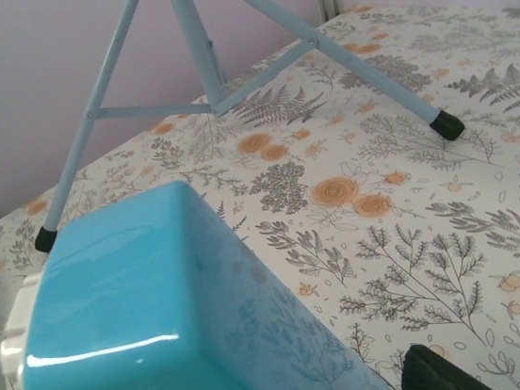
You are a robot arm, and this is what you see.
left or right of the gripper, the pale blue metal music stand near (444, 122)? Answer in a sentence. Answer: In this image, the pale blue metal music stand sits on the gripper's right.
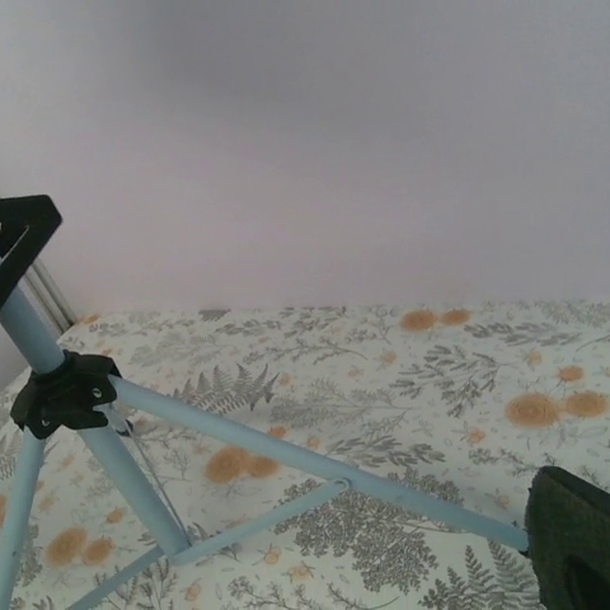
left or right of the gripper, the stand near (80, 390)? Answer in a sentence. Answer: In this image, the stand near (80, 390) sits on the gripper's left.
